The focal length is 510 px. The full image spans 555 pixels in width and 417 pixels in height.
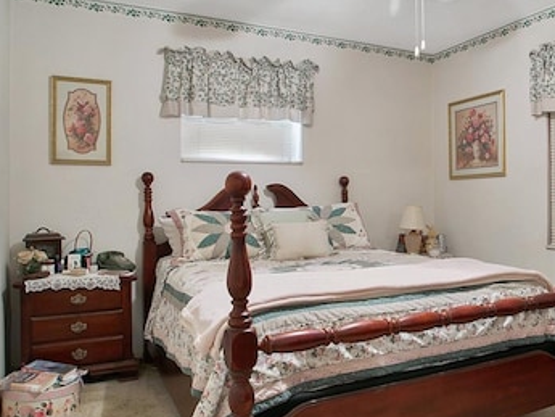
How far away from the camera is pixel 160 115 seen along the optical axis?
4.06 metres

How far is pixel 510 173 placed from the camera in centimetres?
392

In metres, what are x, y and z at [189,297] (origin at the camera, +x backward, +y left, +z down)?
(-2.69, 0.42, 0.44)

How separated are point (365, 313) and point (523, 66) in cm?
284

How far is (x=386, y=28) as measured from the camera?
13.7 ft

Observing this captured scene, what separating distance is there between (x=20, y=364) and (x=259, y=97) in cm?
249

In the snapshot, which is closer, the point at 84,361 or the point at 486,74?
the point at 84,361

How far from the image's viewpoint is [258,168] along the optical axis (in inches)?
169

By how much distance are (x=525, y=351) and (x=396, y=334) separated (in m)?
0.79

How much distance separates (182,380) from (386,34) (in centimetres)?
322

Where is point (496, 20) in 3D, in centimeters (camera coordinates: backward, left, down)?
(-382, -172, -149)

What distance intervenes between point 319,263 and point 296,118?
152 cm

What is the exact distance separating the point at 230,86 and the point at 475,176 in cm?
219

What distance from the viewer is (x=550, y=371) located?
224 cm

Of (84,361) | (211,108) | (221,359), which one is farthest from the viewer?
(211,108)

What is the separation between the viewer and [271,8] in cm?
386

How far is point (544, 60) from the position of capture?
3.53 meters

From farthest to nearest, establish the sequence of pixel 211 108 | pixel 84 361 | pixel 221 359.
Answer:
pixel 211 108 > pixel 84 361 > pixel 221 359

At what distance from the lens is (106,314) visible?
3.52 metres

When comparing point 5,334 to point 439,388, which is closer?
point 439,388

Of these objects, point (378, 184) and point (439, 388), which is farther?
point (378, 184)

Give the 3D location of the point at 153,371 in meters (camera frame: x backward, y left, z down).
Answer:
(-3.73, 0.82, 1.12)

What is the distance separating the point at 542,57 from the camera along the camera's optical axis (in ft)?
11.6
